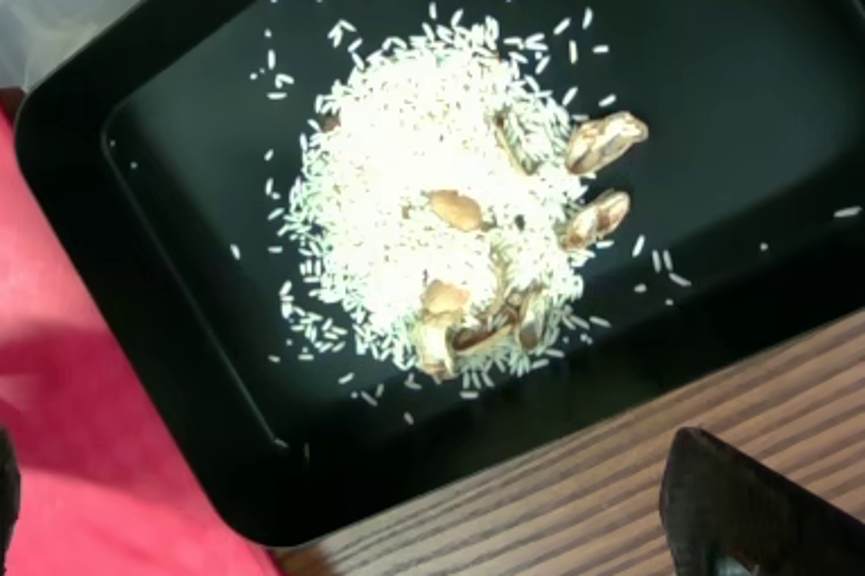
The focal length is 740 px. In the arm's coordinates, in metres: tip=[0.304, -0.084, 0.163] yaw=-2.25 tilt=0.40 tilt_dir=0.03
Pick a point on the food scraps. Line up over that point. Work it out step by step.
Food scraps: at (459, 217)
Where the gripper would land: (467, 236)
Error right in the picture ≈ -0.002 m
Error up in the picture ≈ 0.006 m
Picture right, in the arm's axes = (cos(yaw), sin(yaw)) = (cos(-2.25), sin(-2.25)) = (-0.628, -0.778)
Picture up, in the arm's axes = (-sin(yaw), cos(yaw)) = (0.778, -0.628)
Move = error right · picture right + error up · picture up = -0.002 · (-0.628, -0.778) + 0.006 · (0.778, -0.628) = (0.006, -0.002) m
New position = tip + move = (0.304, -0.084) + (0.006, -0.002) = (0.310, -0.086) m
Distance to move = √(0.006² + (-0.002)²) = 0.006 m
Lined up to begin with (within 0.02 m)? 0.006 < 0.02, so yes
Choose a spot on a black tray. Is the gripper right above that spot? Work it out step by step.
Black tray: at (845, 82)
Where the gripper would land: (467, 236)
Error right in the picture ≈ 0.111 m
Error up in the picture ≈ 0.052 m
Picture right, in the arm's axes = (cos(yaw), sin(yaw)) = (cos(-2.25), sin(-2.25)) = (-0.628, -0.778)
Picture up, in the arm's axes = (-sin(yaw), cos(yaw)) = (0.778, -0.628)
Move = error right · picture right + error up · picture up = 0.111 · (-0.628, -0.778) + 0.052 · (0.778, -0.628) = (-0.029, -0.119) m
New position = tip + move = (0.304, -0.084) + (-0.029, -0.119) = (0.275, -0.203) m
Distance to move = √((-0.029)² + (-0.119)²) = 0.122 m
Lined up (within 0.02 m)? 0.122 ≥ 0.02, so no
